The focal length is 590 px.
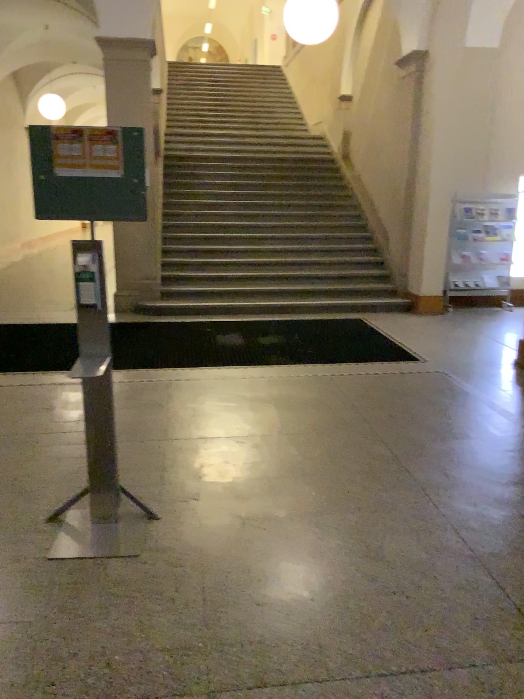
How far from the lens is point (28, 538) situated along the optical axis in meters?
2.66

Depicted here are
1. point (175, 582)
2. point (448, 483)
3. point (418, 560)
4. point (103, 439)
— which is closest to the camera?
point (175, 582)

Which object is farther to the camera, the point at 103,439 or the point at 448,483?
the point at 448,483

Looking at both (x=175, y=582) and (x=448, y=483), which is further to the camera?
(x=448, y=483)

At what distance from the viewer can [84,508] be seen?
2897 mm

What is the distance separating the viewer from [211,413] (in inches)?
165

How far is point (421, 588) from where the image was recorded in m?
2.37

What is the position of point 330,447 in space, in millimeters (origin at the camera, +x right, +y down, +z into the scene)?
(426, 612, 3677)

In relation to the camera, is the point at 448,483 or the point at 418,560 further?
the point at 448,483

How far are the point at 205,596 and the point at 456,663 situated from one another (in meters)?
0.93

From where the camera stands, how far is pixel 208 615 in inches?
86.3

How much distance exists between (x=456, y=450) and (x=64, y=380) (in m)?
3.15

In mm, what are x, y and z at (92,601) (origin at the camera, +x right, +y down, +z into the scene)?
(-652, 971, 2261)

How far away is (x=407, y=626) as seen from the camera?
2160mm

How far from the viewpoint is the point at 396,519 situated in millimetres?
2862

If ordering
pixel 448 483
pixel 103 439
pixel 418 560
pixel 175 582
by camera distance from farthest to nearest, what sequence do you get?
pixel 448 483, pixel 103 439, pixel 418 560, pixel 175 582

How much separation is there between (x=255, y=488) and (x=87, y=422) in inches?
37.8

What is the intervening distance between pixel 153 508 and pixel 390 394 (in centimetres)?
232

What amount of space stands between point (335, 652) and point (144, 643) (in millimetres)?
664

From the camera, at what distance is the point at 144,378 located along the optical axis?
16.2 ft

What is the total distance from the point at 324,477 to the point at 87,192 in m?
1.93

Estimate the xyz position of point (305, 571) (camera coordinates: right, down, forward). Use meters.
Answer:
(0.18, 0.93, 2.46)

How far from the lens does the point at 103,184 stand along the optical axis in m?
2.62
